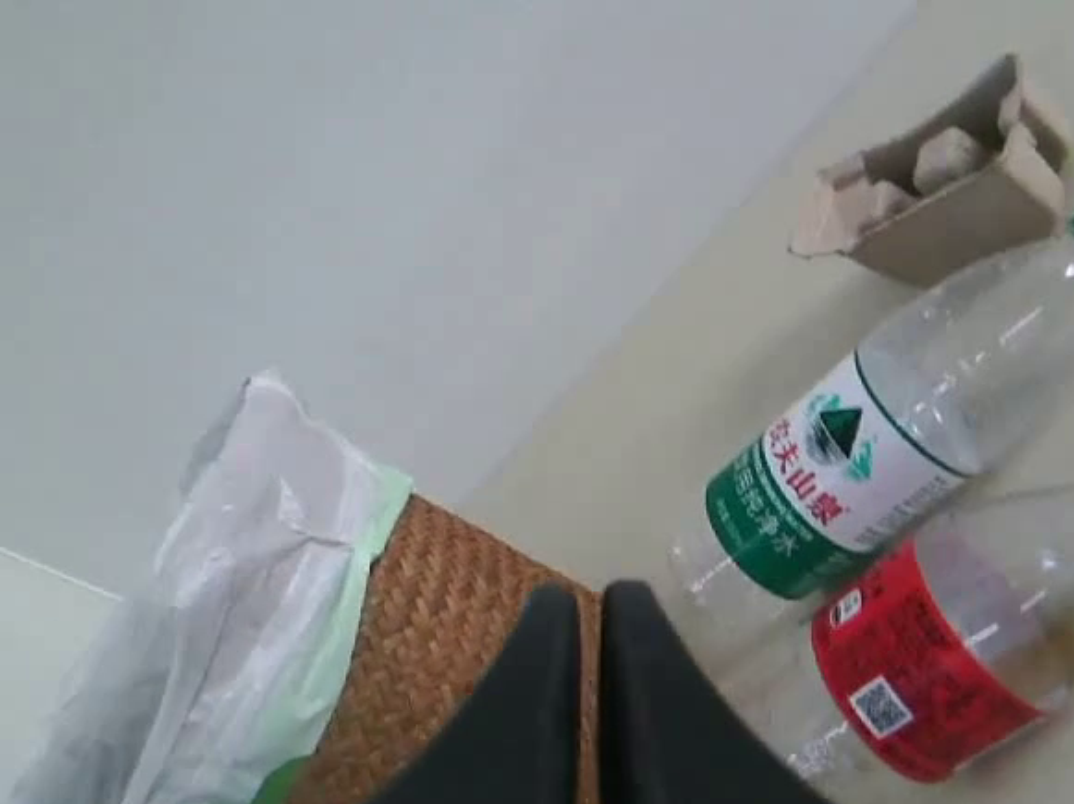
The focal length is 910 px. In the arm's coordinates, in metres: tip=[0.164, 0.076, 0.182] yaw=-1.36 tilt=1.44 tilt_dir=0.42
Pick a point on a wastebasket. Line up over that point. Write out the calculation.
Wastebasket: pixel (435, 647)
Where the gripper would land: below the picture
Gap right in the picture: about -0.217 m
Gap up in the picture: about 0.187 m
Picture right, in the arm's axes = (cos(yaw), sin(yaw)) = (cos(-1.36), sin(-1.36)) = (0.209, -0.978)
Picture up, in the arm's axes = (-sin(yaw), cos(yaw)) = (0.978, 0.209)
Move = gap right * picture right + gap up * picture up = -0.217 * (0.209, -0.978) + 0.187 * (0.978, 0.209) = (0.138, 0.251) m
New position = tip + move = (0.164, 0.076) + (0.138, 0.251) = (0.302, 0.327) m
Distance to move = sqrt(0.138^2 + 0.251^2) = 0.286 m
Lined up to begin with (within 0.02 m)? 0.286 >= 0.02, so no
